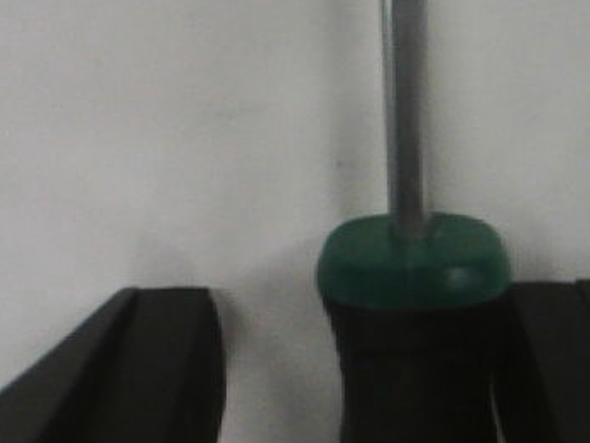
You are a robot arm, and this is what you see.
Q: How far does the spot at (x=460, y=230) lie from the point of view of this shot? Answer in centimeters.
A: I'd estimate 10.8 centimeters.
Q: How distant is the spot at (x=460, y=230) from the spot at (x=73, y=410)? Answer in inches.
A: I get 2.0 inches.
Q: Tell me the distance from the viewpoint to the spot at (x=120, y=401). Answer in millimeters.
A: Maybe 94 millimeters.
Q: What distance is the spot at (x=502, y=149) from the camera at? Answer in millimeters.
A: 118 millimeters, roughly.
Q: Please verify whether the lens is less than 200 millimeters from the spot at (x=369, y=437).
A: Yes.
